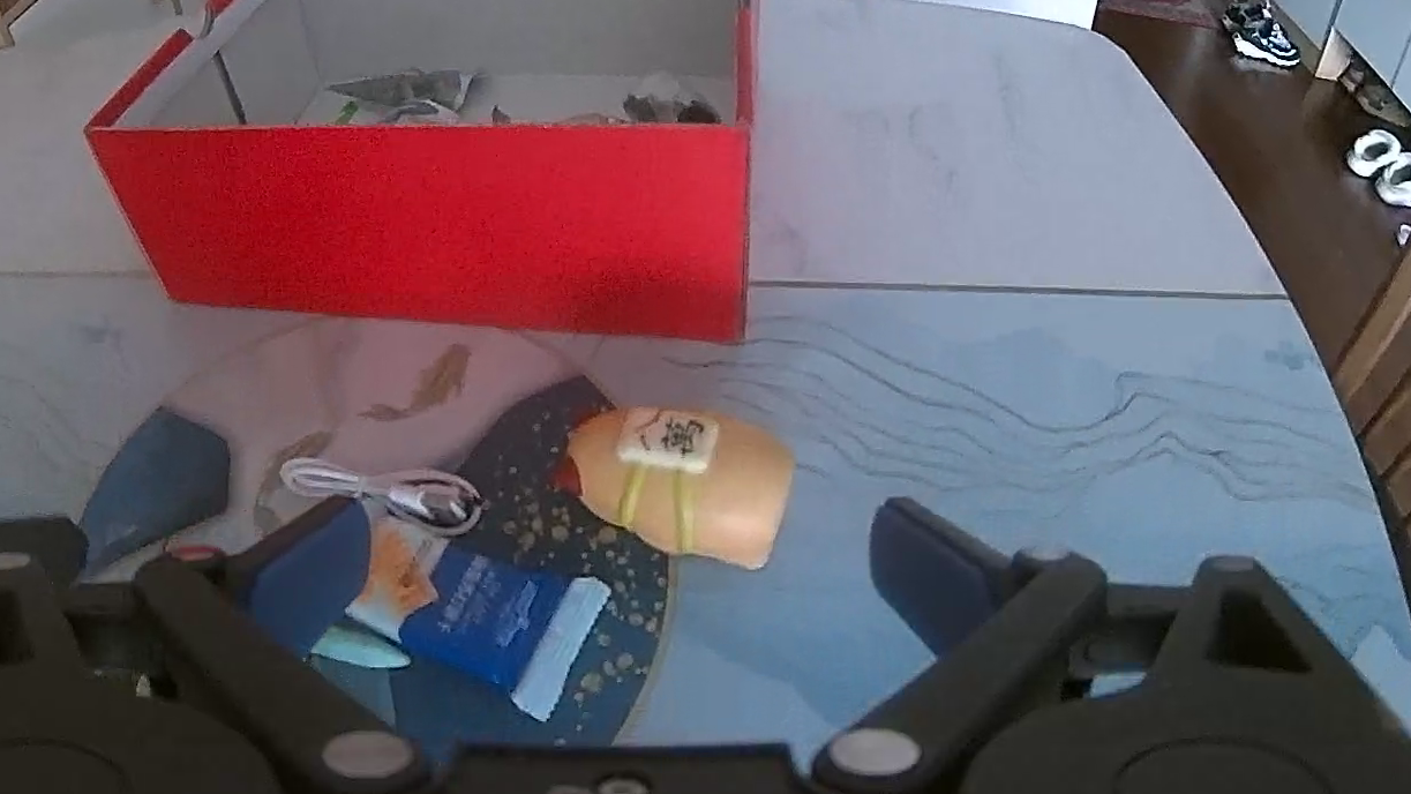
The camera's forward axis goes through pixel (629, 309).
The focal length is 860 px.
Query: Relative to the camera, where is the orange plush toy? Axes are x right, y down, z forward; units are metres.
Result: [0.025, 0.054, 0.257]
